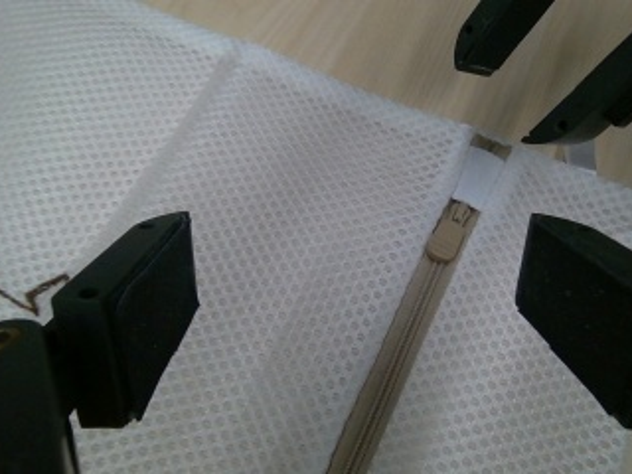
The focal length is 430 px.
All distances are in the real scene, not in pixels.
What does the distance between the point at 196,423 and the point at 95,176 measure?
0.332 feet

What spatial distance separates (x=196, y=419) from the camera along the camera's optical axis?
0.139 meters

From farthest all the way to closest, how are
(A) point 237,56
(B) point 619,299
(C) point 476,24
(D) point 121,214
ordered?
(A) point 237,56, (D) point 121,214, (C) point 476,24, (B) point 619,299

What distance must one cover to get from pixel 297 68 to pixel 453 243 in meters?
0.100

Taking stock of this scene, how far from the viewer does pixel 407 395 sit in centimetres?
14.2

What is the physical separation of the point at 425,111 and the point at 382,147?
0.026 m

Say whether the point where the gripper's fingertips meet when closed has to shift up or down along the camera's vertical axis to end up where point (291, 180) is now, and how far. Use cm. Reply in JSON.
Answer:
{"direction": "up", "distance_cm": 2.4}

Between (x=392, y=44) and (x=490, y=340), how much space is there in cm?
13.8

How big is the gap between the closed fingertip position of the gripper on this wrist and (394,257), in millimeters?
50

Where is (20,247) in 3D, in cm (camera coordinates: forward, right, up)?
(16.0, -10.9, -0.4)

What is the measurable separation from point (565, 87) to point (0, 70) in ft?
0.821

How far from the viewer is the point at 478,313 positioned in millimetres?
152

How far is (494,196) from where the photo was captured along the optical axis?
169 millimetres

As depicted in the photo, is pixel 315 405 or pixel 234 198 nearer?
pixel 315 405

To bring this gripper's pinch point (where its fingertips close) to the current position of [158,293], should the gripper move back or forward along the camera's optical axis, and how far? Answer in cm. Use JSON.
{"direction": "back", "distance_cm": 2.6}

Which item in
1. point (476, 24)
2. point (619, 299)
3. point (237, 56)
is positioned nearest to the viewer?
point (619, 299)

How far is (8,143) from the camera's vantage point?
0.576ft

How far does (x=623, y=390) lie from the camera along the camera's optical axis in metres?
0.067

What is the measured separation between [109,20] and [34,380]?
0.628 feet

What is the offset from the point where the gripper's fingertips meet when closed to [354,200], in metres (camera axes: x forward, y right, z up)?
(0.056, 0.002, 0.016)

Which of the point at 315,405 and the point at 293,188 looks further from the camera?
the point at 293,188

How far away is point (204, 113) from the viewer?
17.9cm

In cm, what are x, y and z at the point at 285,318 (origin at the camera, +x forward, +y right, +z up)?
(15.0, -1.1, -2.9)

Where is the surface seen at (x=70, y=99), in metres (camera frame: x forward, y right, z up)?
(0.183, -0.104, 0.058)

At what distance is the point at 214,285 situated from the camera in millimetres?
155

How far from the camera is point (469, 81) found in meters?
0.191

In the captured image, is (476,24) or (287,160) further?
(287,160)
